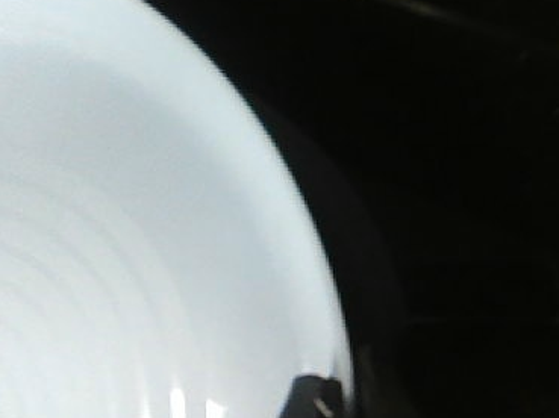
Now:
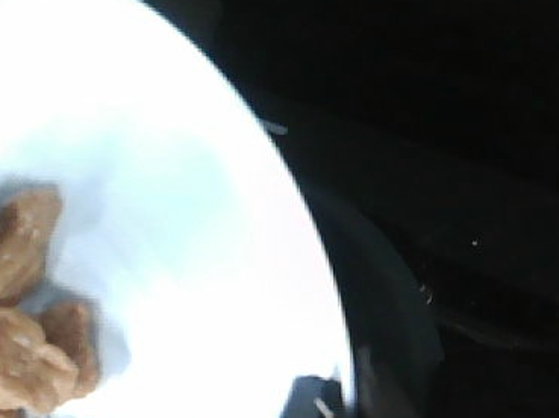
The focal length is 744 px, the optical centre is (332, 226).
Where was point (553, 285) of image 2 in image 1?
out of view
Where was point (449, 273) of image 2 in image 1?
out of view
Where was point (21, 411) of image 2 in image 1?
out of view
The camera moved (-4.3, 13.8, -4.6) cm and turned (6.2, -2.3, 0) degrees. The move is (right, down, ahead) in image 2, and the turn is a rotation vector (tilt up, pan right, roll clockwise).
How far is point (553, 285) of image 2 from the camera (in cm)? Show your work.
In image 1: out of view, so can't triangulate
Estimated depth ~ 17.7 cm
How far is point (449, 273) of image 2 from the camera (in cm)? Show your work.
In image 1: out of view, so can't triangulate
Estimated depth ~ 18.3 cm
